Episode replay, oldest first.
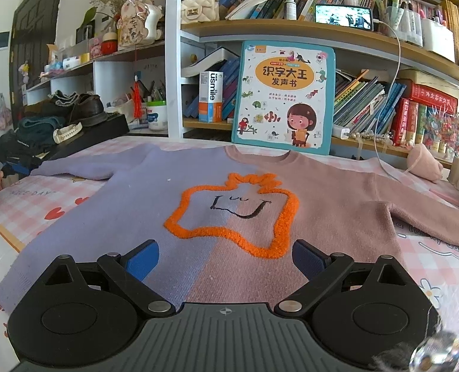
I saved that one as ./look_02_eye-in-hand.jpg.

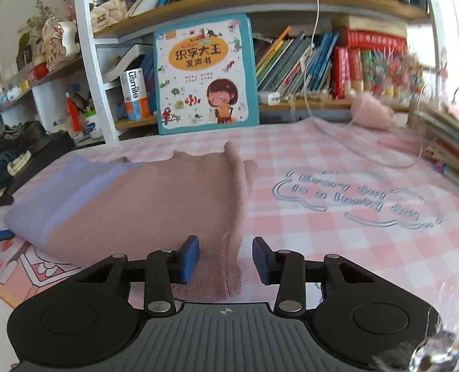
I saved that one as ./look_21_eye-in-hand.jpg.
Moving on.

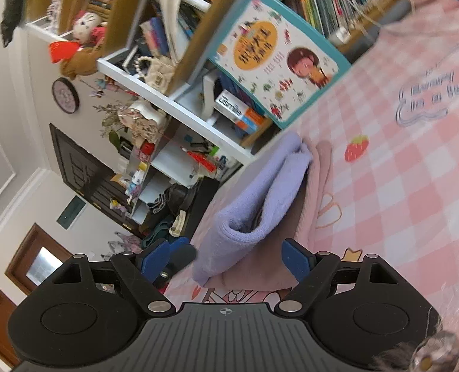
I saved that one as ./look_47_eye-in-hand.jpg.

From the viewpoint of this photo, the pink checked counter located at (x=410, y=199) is 4.9 inches away.
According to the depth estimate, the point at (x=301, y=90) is 17.8 inches from the camera.
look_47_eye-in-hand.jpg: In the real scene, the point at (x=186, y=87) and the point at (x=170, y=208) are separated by 18.0 inches, point to point.
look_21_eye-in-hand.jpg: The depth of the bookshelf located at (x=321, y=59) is 18.2 inches.
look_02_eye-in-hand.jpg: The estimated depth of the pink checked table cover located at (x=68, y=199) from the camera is 10.7 inches.
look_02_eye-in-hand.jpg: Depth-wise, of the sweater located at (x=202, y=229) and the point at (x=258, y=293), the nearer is the point at (x=258, y=293).
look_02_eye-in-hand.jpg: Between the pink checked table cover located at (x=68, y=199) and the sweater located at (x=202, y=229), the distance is 9.1 inches.
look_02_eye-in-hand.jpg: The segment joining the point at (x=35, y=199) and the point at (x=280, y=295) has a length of 15.1 inches.
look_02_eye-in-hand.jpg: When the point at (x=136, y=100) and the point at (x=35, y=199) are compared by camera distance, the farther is the point at (x=136, y=100).
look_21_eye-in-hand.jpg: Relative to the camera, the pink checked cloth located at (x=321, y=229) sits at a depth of 7.4 inches.
